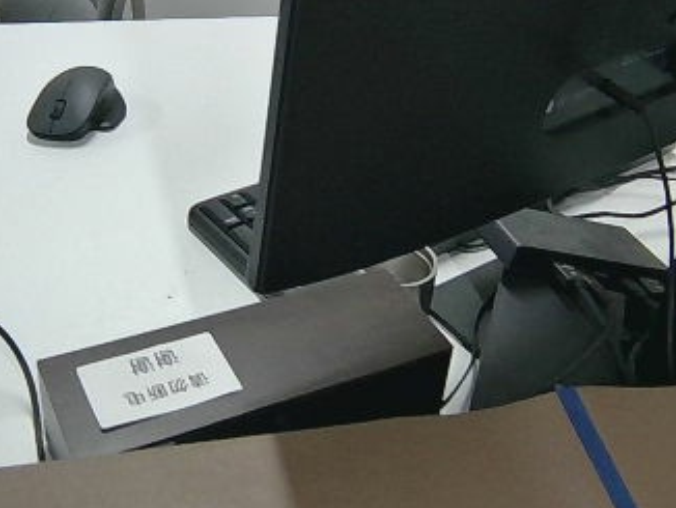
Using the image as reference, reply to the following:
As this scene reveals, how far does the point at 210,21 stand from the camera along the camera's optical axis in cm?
104.7

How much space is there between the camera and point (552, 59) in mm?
498

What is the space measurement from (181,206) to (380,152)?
13.39 inches

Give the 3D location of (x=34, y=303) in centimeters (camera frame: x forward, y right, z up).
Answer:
(66.7, -21.4, -3.5)

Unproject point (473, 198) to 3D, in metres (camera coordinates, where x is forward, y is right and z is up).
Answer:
(0.536, 0.075, 0.031)

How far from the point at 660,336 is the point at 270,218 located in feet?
0.975

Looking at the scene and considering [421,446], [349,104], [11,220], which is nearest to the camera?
[349,104]

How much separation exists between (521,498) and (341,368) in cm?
14.0

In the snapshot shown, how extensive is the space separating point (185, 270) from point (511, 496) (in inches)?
13.37

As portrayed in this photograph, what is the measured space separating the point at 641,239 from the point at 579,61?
31.3 centimetres

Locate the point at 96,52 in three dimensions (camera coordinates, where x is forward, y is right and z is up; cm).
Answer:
(96.5, -24.8, 20.7)

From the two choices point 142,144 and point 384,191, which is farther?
point 142,144

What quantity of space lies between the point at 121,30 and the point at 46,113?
21.9 cm

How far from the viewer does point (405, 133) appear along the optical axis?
0.466 metres

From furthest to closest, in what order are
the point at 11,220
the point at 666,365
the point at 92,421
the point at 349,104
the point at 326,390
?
the point at 11,220, the point at 666,365, the point at 326,390, the point at 92,421, the point at 349,104

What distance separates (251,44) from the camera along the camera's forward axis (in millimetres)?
1009

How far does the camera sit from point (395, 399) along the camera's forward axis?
57.2 cm

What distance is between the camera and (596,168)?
603mm

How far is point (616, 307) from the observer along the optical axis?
2.145 feet

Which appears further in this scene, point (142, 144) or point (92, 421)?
point (142, 144)

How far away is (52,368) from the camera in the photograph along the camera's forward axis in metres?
0.528

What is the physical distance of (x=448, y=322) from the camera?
0.680 metres
